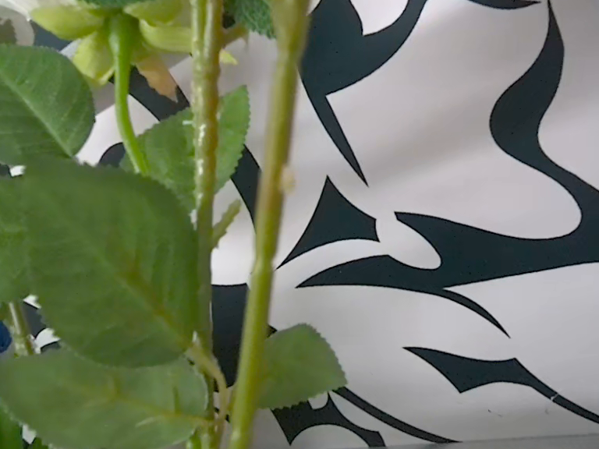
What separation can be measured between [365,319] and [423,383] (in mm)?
75

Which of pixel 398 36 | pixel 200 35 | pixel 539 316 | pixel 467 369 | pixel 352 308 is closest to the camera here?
pixel 200 35

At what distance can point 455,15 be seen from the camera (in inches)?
12.31

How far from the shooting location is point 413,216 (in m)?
0.396

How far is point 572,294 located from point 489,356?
89 mm

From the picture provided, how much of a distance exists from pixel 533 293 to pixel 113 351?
1.074 feet

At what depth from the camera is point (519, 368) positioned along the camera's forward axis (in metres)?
0.413

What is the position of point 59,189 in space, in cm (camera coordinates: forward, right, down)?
(12.3, -5.2, -0.8)

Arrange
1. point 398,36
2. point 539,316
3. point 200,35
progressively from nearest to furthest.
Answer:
point 200,35 < point 398,36 < point 539,316

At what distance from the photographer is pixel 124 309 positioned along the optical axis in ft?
0.440

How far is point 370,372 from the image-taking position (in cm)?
49.3

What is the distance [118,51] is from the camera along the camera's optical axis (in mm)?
170

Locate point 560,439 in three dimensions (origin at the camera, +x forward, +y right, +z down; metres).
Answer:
(0.416, 0.214, 0.162)

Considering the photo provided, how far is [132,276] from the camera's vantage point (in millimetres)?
134

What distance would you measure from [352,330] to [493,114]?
9.09 inches

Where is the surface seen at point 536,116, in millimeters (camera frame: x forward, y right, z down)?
(318, 154, -65)

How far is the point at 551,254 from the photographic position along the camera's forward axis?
1.173 ft

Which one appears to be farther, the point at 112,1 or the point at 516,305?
the point at 516,305

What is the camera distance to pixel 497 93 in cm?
32.3

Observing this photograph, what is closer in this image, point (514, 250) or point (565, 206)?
point (565, 206)

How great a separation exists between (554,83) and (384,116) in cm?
11.6

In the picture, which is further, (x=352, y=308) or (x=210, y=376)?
(x=352, y=308)

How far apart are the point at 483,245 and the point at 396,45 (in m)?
0.152
